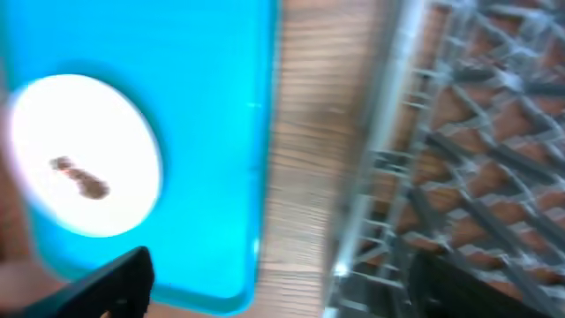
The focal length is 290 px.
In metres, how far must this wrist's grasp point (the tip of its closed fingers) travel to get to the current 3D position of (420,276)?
0.044

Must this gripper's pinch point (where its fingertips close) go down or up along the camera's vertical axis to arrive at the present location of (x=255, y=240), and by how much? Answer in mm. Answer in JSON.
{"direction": "down", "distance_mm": 59}

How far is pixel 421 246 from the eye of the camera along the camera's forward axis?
0.928 feet

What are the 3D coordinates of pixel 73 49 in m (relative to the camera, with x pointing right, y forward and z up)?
(-0.226, 0.310, 0.118)

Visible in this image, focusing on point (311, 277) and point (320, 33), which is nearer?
point (320, 33)

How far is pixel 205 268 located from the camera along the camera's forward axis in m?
0.354

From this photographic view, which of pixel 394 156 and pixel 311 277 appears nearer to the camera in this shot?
pixel 394 156

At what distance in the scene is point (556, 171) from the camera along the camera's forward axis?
9.51 inches

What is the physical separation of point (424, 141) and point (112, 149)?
32.7 centimetres

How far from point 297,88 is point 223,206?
0.153 metres

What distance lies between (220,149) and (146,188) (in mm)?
103

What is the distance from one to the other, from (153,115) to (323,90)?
0.607ft

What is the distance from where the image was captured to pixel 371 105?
0.262m

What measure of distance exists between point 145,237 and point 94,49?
0.225 m

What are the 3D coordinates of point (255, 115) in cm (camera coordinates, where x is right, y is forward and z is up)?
(-2.4, 28.6, 4.2)

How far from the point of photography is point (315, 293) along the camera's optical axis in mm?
332

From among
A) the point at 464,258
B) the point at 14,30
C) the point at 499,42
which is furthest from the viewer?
the point at 14,30

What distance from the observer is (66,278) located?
40.3 centimetres

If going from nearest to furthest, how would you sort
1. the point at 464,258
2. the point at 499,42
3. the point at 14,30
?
1. the point at 499,42
2. the point at 464,258
3. the point at 14,30

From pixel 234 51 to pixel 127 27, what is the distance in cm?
11.8

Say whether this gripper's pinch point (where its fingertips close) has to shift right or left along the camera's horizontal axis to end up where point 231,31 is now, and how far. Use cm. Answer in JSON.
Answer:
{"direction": "left", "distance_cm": 4.5}

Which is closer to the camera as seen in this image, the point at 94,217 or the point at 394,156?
the point at 394,156

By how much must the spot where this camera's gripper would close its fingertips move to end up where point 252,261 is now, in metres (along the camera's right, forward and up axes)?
(-0.031, 0.237, -0.085)

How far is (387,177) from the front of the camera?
0.882ft

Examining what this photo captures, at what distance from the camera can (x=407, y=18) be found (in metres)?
0.230

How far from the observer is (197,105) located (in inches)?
11.69

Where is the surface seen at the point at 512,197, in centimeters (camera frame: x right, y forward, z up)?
(20.8, 25.3, -3.5)
